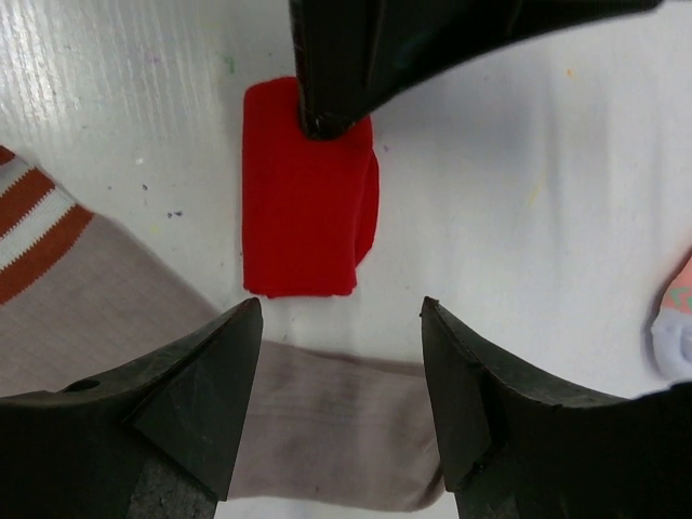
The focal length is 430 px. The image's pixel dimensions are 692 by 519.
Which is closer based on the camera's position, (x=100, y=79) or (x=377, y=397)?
(x=100, y=79)

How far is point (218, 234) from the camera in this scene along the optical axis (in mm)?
191

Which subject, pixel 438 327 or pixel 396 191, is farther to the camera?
pixel 396 191

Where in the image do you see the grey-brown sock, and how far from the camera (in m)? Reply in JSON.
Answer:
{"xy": [324, 422], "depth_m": 0.217}

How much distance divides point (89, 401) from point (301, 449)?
0.566 ft

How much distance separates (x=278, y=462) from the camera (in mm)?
213

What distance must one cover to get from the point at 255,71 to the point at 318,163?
5.3 cm

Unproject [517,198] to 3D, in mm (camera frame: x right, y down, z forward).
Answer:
(93, -34, 241)

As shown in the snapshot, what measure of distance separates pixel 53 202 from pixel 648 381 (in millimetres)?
374

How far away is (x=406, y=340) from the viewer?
23.3 centimetres

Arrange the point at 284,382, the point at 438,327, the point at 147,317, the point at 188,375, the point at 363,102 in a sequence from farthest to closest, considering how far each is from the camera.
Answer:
the point at 284,382, the point at 147,317, the point at 363,102, the point at 438,327, the point at 188,375

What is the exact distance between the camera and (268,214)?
0.170m

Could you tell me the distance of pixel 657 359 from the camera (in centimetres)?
29.1

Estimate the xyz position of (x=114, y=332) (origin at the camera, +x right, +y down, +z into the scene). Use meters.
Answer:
(-0.100, 0.031, 0.175)

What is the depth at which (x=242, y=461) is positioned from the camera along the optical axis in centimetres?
20.6

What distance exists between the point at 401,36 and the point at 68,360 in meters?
0.176

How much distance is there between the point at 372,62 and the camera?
0.444 ft

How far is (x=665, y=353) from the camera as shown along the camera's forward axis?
0.284 metres
